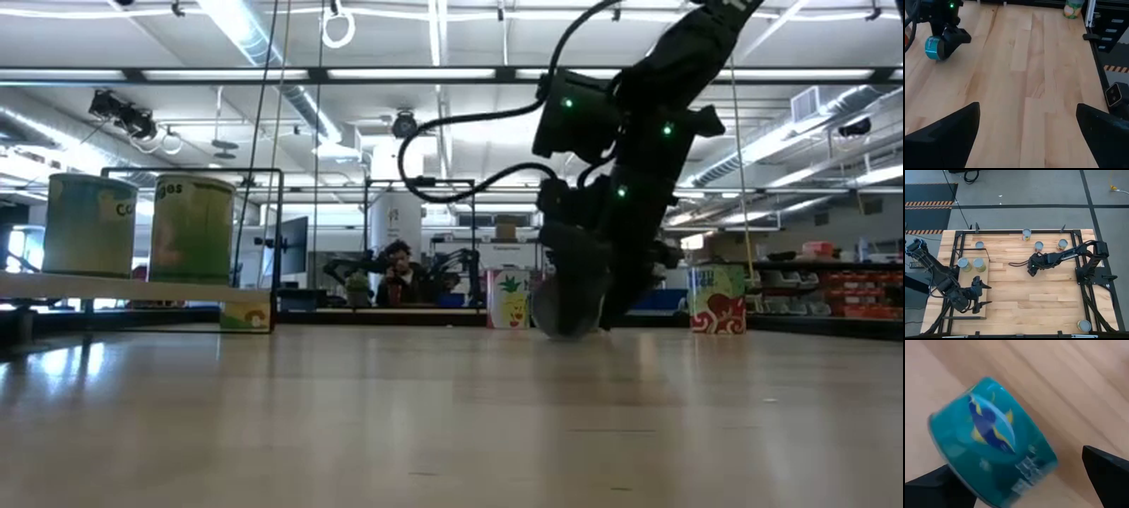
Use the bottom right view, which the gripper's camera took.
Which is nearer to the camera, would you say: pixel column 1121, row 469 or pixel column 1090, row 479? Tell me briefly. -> The closer one is pixel column 1121, row 469.
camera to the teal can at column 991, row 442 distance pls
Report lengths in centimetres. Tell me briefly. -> Depth: 6.2 centimeters.
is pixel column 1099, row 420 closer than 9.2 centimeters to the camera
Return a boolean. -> false
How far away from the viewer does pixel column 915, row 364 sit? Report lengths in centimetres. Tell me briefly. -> Around 12.9 centimeters.
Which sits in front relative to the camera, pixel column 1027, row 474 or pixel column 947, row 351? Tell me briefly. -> I'd say pixel column 1027, row 474.
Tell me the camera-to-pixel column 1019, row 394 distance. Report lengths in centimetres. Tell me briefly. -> Roughly 12.7 centimeters.
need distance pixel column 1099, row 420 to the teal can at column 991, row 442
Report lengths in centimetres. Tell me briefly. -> approx 10.3 centimeters
